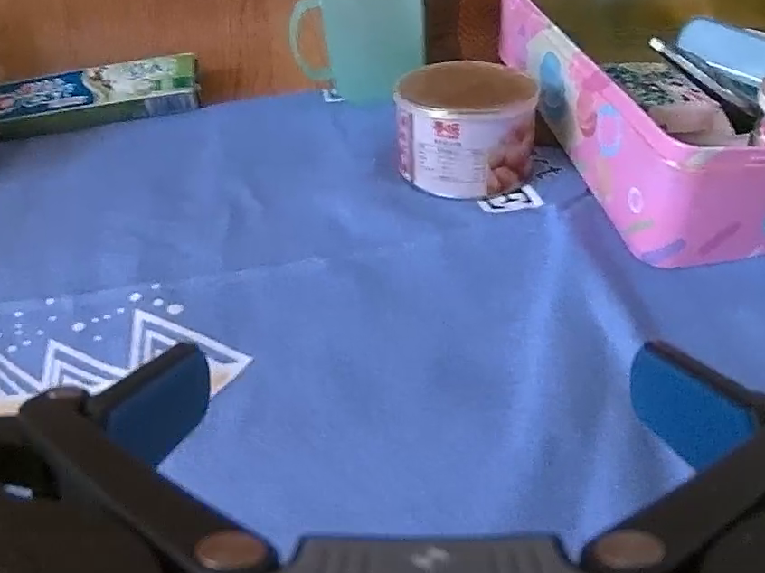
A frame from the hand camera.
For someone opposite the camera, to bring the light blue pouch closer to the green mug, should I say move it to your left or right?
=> right
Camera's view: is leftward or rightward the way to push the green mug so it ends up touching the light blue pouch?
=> rightward
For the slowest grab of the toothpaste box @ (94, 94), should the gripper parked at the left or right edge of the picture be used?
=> right
